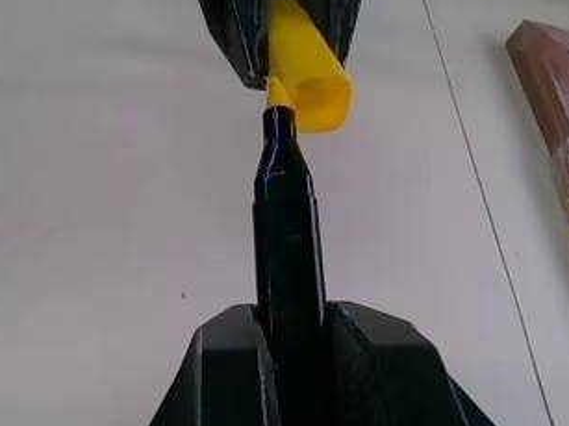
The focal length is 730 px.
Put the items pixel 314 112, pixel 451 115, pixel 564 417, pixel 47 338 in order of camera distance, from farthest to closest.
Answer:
pixel 451 115
pixel 564 417
pixel 47 338
pixel 314 112

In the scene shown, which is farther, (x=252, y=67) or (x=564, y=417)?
(x=564, y=417)

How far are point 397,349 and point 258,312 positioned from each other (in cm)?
2.6

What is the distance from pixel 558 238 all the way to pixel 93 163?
22.7cm

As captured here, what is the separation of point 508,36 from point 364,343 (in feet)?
1.415

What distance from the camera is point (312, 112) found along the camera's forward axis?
0.130 meters

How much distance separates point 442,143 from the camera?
38.9cm

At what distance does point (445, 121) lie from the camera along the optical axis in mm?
404

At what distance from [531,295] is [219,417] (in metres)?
0.298

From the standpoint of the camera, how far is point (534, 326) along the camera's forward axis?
33.0 centimetres

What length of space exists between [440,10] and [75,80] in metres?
0.249

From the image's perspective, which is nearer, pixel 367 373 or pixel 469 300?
pixel 367 373

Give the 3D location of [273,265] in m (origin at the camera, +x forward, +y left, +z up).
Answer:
(0.099, 0.002, -0.007)

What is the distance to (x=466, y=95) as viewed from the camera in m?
0.421

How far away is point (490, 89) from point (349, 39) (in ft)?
0.997

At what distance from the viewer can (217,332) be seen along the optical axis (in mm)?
87

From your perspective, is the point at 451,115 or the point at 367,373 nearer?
the point at 367,373

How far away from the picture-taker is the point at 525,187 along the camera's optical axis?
388 mm

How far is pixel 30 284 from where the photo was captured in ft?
0.783

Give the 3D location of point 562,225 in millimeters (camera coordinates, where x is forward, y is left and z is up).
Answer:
(380, -136, -7)

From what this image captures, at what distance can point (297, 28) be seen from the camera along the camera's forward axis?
14.0 cm

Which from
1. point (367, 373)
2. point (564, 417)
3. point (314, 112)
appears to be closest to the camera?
point (367, 373)

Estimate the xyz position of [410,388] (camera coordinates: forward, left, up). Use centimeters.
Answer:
(7.1, -1.2, -1.7)
